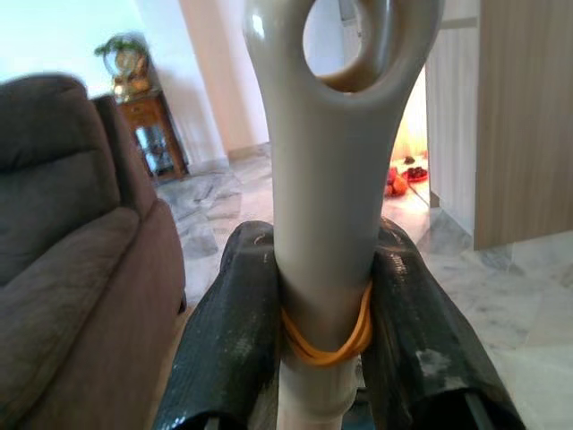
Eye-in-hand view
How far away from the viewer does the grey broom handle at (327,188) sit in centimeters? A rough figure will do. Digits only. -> 6
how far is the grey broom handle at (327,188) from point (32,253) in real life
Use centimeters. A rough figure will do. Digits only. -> 106
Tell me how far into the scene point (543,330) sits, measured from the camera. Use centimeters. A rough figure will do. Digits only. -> 96
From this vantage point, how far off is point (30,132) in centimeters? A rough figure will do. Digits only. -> 87
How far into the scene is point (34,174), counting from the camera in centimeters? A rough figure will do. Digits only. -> 88
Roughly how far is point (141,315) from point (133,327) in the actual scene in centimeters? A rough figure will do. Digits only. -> 3
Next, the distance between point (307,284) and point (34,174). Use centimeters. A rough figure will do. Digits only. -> 104
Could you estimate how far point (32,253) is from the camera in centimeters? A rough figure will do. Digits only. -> 90
